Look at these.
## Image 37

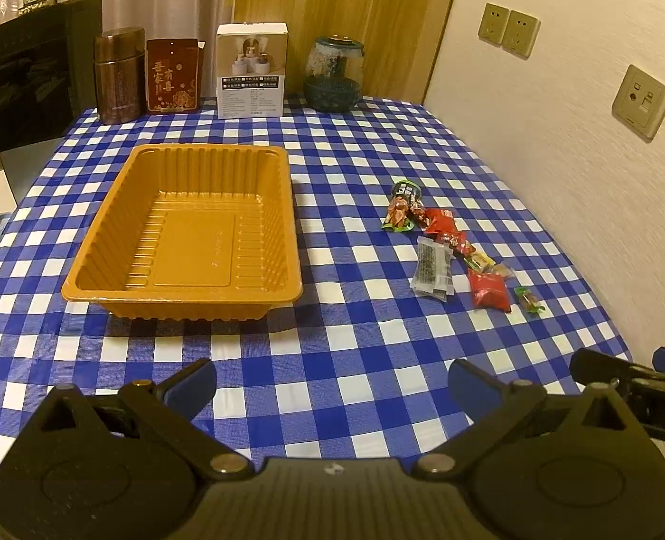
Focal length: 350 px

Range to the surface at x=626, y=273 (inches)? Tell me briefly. 15.3in from the camera.
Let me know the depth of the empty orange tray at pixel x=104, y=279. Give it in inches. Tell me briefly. 11.9in.
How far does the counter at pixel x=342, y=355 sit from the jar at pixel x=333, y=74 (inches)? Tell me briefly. They're about 23.3in apart.
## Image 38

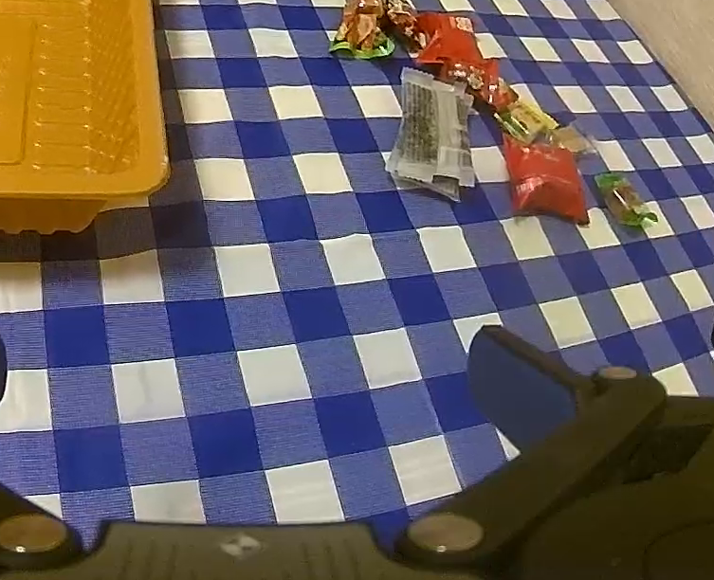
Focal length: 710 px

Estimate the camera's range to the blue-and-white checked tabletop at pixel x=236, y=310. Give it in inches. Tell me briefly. The camera is 12.8in from the blue-and-white checked tabletop at pixel x=236, y=310.
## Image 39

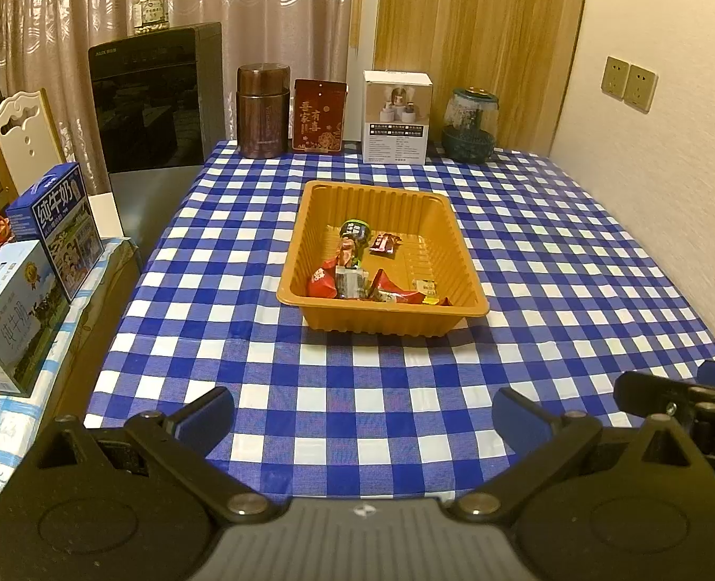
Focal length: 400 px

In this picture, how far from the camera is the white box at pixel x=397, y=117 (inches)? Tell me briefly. 29.3in.
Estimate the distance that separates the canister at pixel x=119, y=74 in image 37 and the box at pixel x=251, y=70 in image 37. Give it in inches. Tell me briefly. About 10.8in.
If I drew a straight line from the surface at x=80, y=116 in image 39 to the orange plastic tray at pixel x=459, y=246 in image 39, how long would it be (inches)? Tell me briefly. Best guess: 78.9in.
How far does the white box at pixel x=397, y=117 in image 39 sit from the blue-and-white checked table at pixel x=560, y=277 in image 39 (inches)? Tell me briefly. About 17.7in, straight-line.
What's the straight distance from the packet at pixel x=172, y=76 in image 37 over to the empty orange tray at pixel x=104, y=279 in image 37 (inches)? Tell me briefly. I get 19.6in.
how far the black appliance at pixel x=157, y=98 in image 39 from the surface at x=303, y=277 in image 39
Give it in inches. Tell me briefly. approx 30.1in
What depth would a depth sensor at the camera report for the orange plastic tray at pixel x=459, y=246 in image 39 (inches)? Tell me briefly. Estimated at 19.0in.
